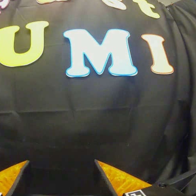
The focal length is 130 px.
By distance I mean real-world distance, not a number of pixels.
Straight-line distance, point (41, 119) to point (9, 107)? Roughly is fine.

0.19 m

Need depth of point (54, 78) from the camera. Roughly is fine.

0.61 m

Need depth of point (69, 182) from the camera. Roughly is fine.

0.65 m

